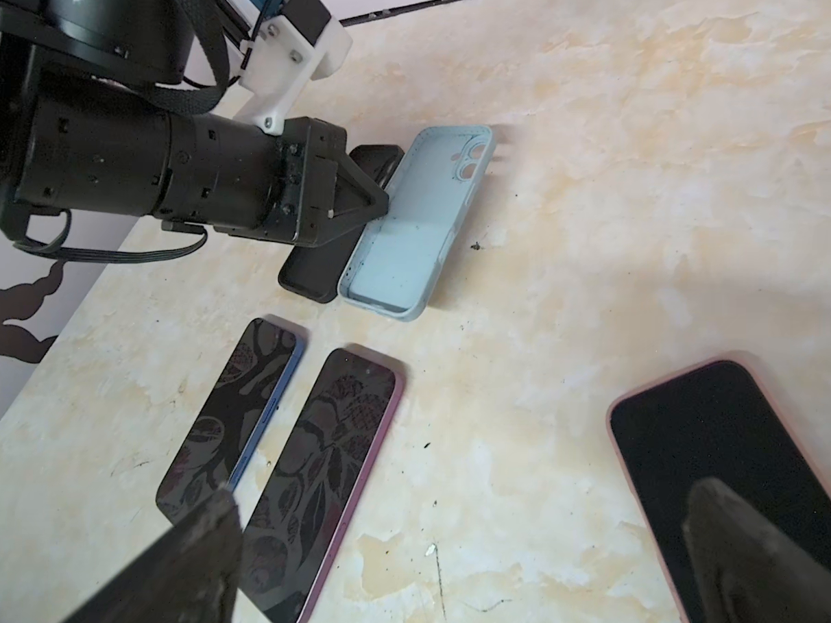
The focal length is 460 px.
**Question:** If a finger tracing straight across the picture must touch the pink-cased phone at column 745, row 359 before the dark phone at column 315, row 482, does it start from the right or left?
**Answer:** Right.

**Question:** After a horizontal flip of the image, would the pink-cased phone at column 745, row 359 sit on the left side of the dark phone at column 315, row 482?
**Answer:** Yes.

